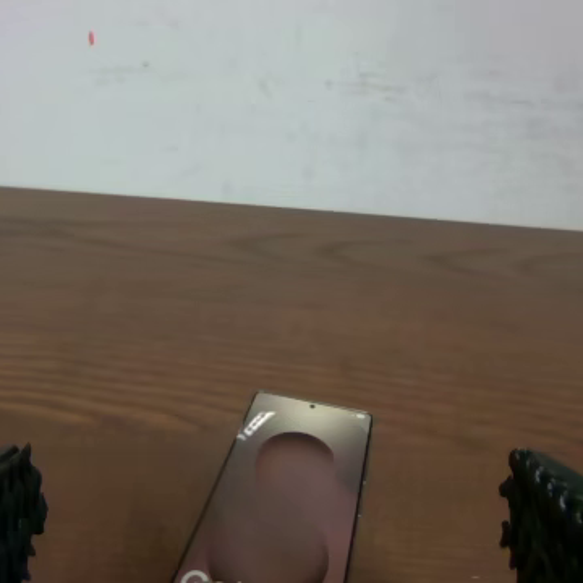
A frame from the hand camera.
Tell me how much farther the gripper must advance to line up with the phone at 272,536. A rough figure will do. Spell it out. Answer: Eleven centimetres
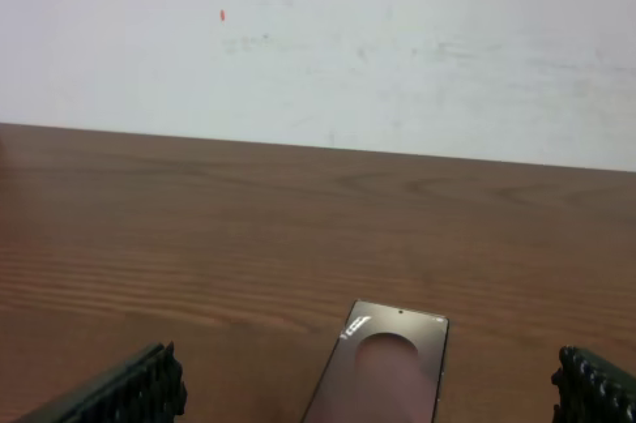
Tell me how much farther the gripper must advance to line up with the phone at 368,417. A rough figure will do. Spell it out. Answer: Eleven centimetres
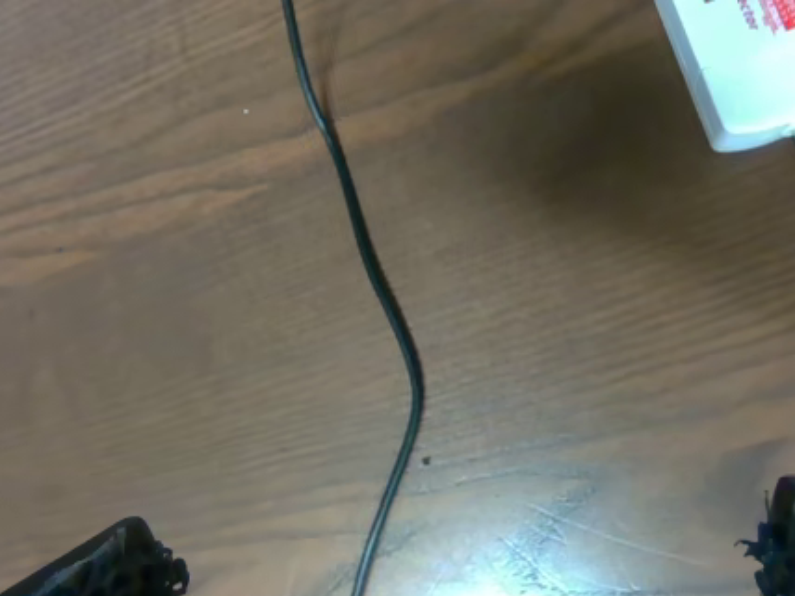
Tell me how much farther the gripper must advance to line up with the white adapter at 777,56. A rough figure will do. Spell it out. Answer: Eighteen centimetres
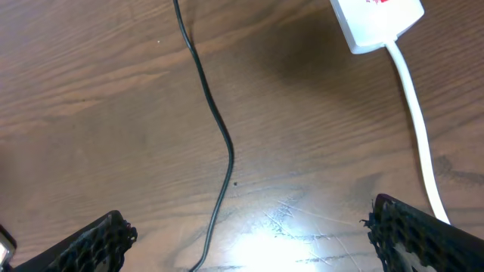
Tell me how much farther the gripper must advance to line up with the white adapter at 375,20. A rough figure will do. Spell it out. Answer: Seventeen centimetres
